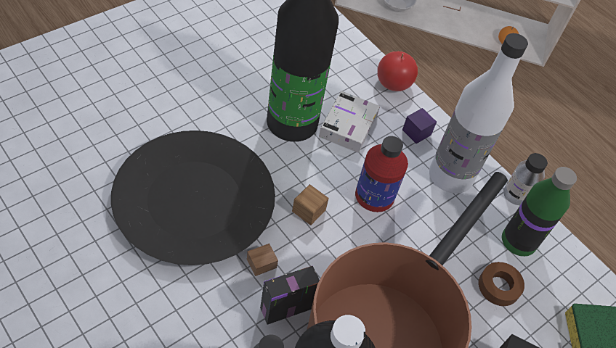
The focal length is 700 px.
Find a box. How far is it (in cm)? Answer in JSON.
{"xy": [288, 294], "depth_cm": 90.5}
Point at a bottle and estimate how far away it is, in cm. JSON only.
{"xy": [381, 175], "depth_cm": 101.6}
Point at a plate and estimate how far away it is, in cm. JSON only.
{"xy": [192, 197], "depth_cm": 106.3}
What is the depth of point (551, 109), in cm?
212.7
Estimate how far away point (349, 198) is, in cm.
110.1
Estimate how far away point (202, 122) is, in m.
1.155
